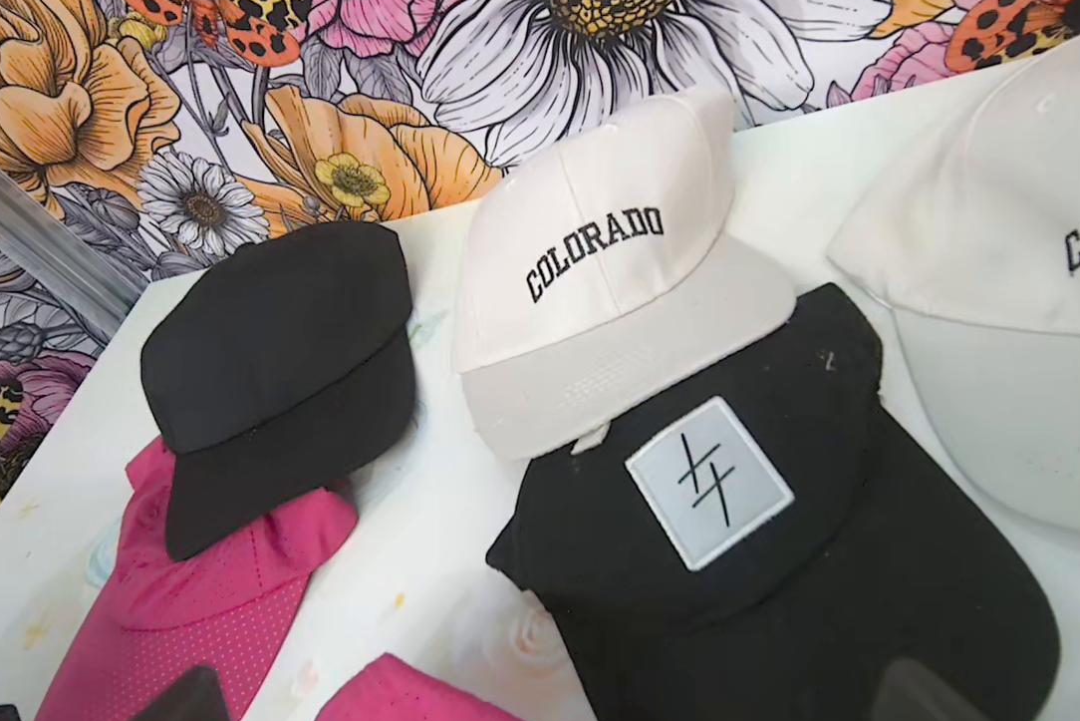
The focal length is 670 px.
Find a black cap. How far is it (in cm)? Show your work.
Location: (730, 659)
Edge pixels: (598, 718), (960, 491)
Span in pixels = √((960 - 598)² + (718 - 491)²) = 427 px
True span ≈ 16.7 cm
Depth = focal length · true span / span in pixels = 670 · 16.7 / 427 = 26.2 cm
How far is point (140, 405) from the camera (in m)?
0.566
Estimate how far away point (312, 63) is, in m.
0.492
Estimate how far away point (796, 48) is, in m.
0.447
